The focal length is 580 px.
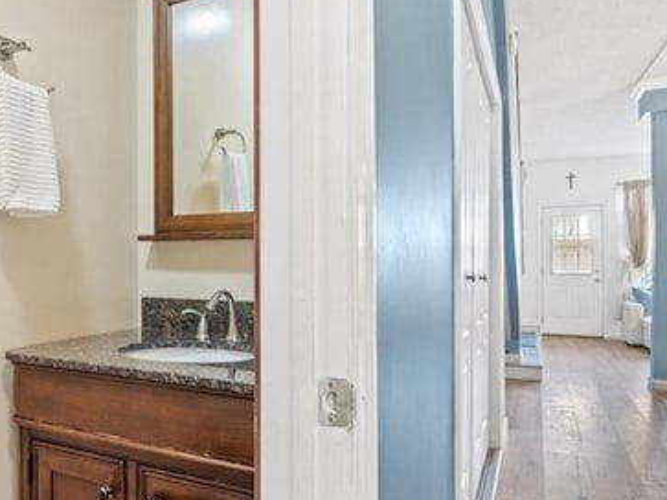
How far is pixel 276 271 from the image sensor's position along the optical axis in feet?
2.29

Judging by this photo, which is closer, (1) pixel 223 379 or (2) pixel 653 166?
(1) pixel 223 379

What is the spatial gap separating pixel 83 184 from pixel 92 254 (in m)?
0.22

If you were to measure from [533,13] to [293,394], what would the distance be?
3.75 m

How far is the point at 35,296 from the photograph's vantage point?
153 cm

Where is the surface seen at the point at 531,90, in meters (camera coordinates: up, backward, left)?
(1.41, -5.52, -1.73)

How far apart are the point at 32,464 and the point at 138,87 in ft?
4.13

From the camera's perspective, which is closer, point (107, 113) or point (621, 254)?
point (107, 113)

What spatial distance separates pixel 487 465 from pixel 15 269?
2.54 metres

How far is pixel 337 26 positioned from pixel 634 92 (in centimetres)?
562

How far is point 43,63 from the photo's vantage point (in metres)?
1.58

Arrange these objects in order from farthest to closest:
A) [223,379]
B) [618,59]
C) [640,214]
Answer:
[640,214], [618,59], [223,379]

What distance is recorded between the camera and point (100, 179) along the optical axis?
70.1 inches

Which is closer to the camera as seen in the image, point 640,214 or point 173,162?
point 173,162

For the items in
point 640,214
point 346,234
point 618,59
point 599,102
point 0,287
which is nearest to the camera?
point 346,234

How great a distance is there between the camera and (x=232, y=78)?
1.89 meters

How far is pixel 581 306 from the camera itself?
8751 mm

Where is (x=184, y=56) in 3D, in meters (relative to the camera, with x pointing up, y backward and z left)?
(0.65, -1.93, 0.51)

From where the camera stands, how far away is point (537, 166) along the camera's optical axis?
907 cm

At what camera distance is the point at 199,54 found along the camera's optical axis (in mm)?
1917

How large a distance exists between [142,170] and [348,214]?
1463 mm

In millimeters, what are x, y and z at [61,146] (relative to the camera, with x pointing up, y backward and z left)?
(308, -1633, 805)

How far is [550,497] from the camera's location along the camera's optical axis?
2723 millimetres
